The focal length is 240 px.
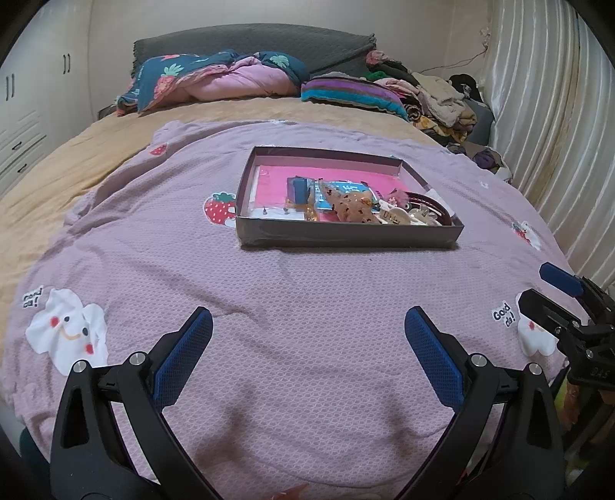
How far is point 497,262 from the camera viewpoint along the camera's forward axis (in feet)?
0.929

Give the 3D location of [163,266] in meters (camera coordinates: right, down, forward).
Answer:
(-0.151, 0.023, 0.217)

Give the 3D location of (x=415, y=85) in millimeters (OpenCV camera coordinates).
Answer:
(877, -1295, 1448)

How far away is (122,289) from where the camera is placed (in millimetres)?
185

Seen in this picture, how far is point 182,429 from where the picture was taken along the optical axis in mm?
115

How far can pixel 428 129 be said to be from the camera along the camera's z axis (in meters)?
1.478

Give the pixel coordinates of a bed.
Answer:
(96,185)

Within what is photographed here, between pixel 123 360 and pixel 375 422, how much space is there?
21.4 cm

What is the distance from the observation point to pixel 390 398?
151mm

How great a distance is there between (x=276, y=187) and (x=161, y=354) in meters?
0.323

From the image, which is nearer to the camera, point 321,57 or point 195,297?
point 195,297

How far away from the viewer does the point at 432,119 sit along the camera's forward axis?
4.761 feet

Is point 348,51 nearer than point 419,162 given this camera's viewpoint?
No

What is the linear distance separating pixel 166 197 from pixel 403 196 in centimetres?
35.0

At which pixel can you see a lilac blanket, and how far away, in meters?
(308, 308), 0.208 meters

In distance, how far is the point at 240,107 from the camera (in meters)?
0.885

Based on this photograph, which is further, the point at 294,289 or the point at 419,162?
the point at 419,162

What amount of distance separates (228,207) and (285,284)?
152mm

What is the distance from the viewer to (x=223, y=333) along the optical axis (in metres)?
0.179
